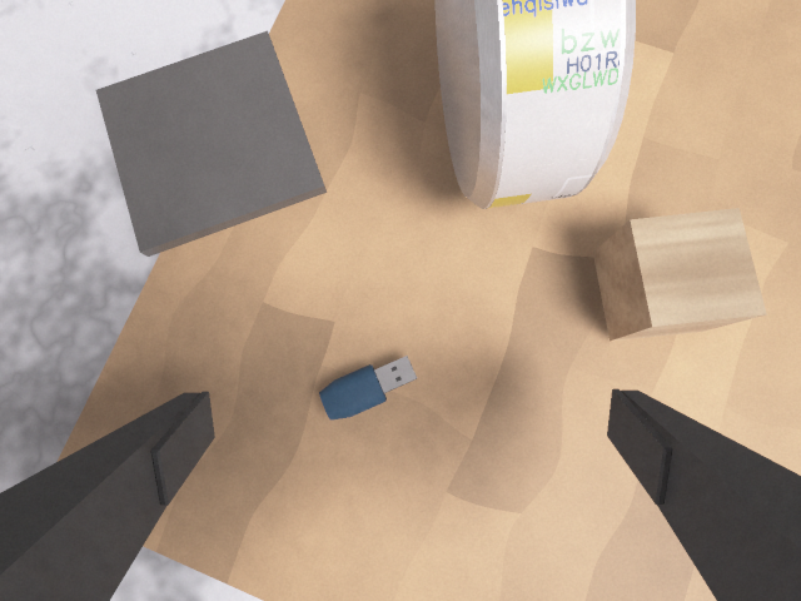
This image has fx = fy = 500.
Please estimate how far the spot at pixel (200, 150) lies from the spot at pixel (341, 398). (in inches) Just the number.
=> 4.1
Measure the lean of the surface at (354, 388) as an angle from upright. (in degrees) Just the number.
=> 89
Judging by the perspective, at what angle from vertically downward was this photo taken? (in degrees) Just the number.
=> 12
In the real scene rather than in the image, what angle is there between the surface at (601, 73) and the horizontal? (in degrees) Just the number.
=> 46
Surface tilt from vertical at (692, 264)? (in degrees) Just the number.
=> 90
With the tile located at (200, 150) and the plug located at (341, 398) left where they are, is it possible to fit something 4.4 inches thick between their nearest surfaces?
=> No.
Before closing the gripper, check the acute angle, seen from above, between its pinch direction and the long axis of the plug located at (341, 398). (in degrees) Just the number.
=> 23
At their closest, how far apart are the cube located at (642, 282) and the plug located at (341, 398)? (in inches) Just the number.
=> 2.6
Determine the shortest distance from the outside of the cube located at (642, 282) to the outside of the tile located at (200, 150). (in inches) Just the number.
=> 3.9
